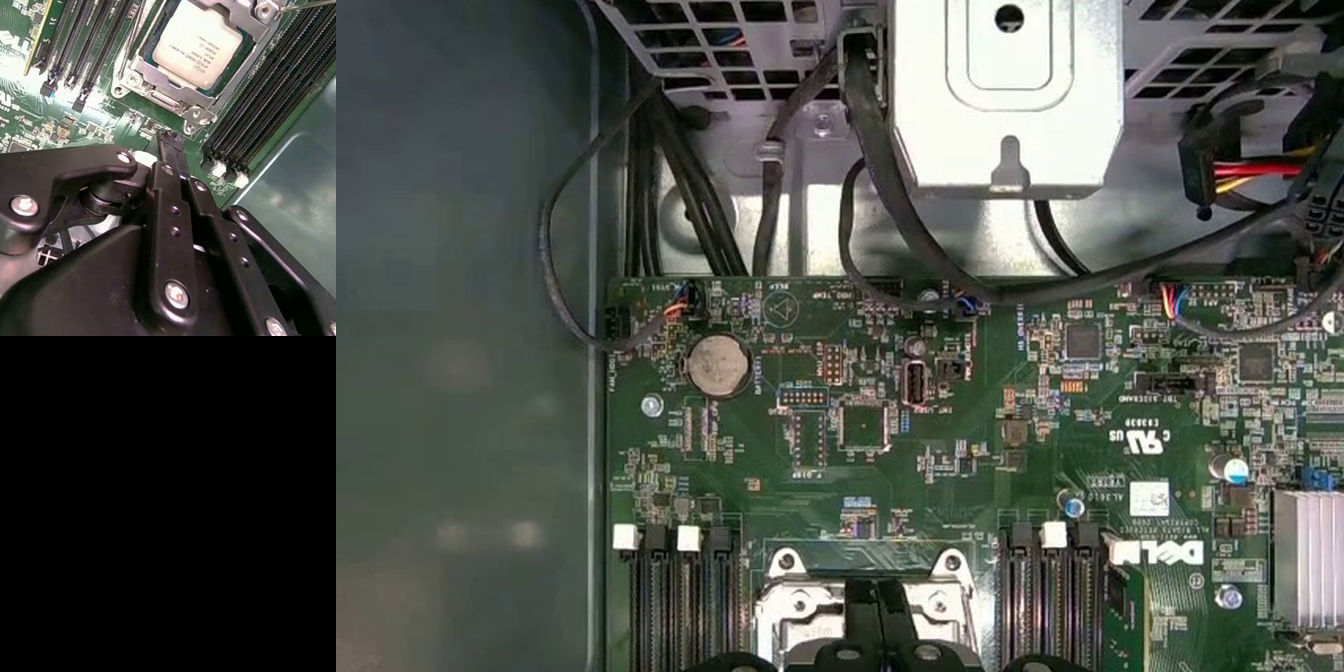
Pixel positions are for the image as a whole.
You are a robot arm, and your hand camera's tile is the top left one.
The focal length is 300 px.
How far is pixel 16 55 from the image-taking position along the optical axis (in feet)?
0.56

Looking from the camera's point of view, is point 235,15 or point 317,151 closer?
point 235,15

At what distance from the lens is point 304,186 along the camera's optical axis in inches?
7.42

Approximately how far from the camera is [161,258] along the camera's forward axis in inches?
2.80

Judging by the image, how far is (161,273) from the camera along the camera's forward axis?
0.220 ft

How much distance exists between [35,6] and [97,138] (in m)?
0.09

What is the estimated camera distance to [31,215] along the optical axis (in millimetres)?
66

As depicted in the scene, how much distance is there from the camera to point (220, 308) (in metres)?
0.08

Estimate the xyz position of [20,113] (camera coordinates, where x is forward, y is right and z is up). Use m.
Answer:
(0.191, -0.099, 0.036)

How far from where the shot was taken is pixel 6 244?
6.4 centimetres

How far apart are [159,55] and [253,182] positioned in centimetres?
11.8

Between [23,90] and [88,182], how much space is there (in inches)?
4.63

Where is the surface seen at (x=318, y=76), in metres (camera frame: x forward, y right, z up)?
(0.197, 0.096, 0.059)

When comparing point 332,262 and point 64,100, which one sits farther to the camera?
point 64,100

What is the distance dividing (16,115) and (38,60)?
51 mm

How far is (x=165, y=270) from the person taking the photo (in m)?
0.07

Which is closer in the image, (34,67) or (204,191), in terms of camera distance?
(204,191)
